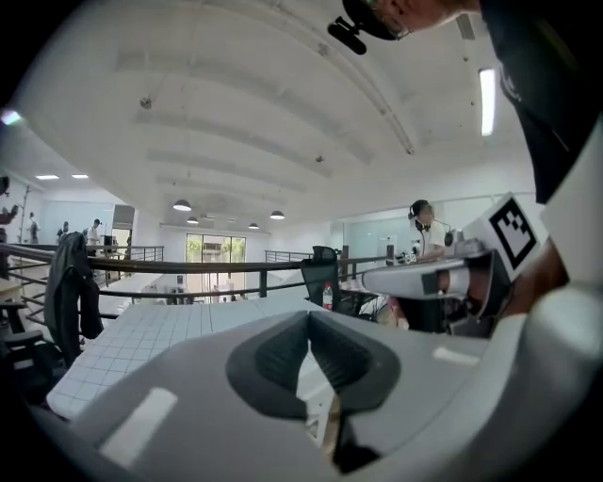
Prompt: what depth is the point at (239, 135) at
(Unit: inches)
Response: The estimated depth of the point at (239, 135) from the camera is 100.3 in.

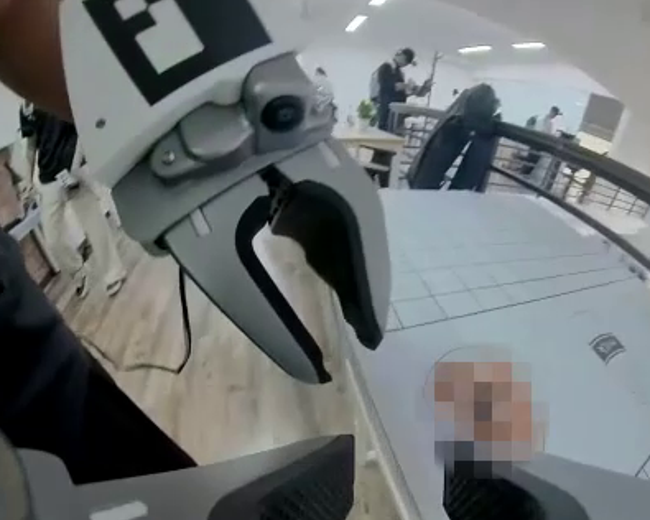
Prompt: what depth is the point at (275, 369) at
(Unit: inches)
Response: The estimated depth of the point at (275, 369) from the camera is 42.4 in.

